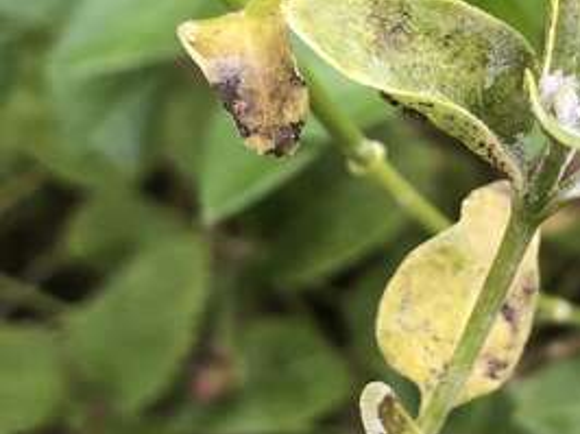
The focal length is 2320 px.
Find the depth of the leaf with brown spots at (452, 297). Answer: 29.1 centimeters
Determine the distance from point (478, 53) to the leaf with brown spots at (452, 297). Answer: 4.3 centimeters
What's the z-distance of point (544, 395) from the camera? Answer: 37.1 centimeters
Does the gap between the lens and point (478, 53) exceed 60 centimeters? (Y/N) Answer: N
